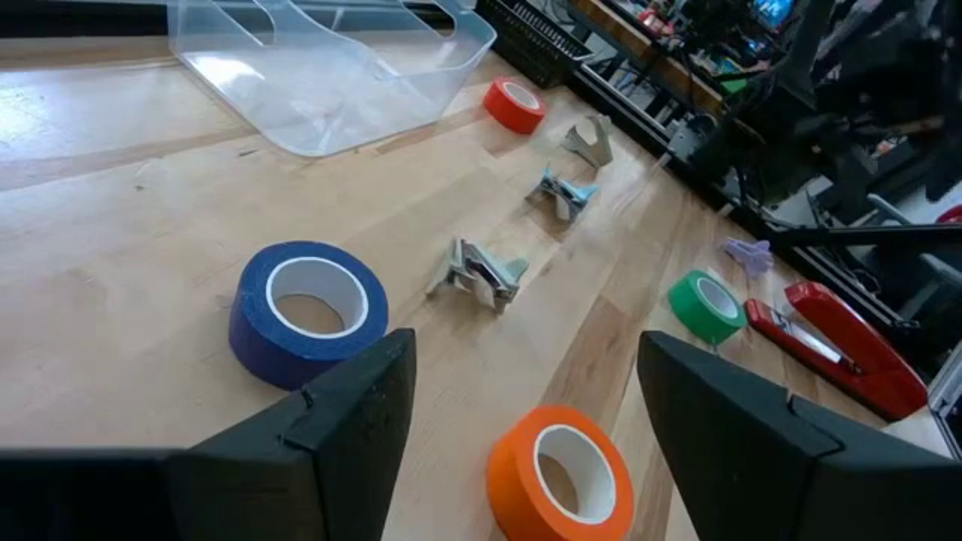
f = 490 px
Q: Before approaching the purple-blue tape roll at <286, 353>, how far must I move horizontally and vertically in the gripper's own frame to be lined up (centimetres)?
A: left by 9, then down by 4
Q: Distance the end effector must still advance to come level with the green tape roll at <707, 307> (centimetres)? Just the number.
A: 26
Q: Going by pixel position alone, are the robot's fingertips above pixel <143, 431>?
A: yes
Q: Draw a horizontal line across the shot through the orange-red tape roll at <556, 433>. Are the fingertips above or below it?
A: above
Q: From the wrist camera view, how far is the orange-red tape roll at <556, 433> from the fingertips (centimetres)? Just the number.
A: 13
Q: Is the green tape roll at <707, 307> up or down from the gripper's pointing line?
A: down
